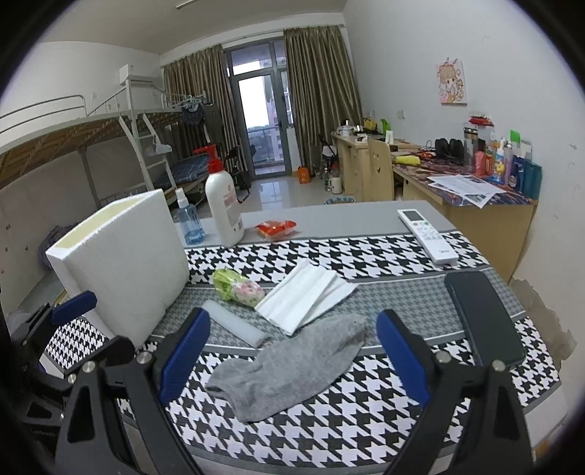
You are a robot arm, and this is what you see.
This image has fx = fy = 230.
does the spot at (251, 355) sit closer to the lens than the spot at (204, 216) does
(Y/N)
=> Y.
Please determine how far apart the spot at (251, 355) and the spot at (266, 223) are. Measure in m.
=> 0.3m.
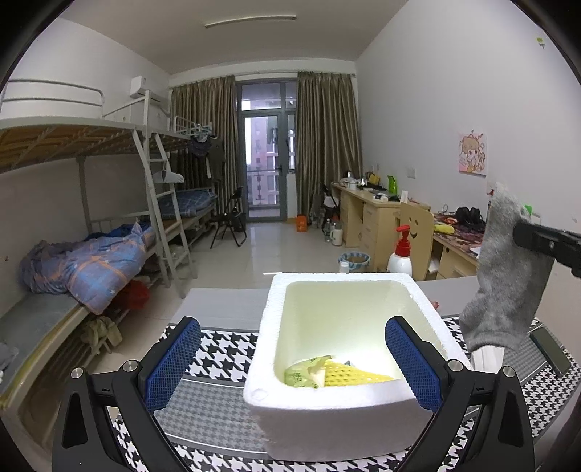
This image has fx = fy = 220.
Please determine how far apart the spot at (291, 181) and the spot at (305, 108) are. Measure in m.
=> 1.3m.
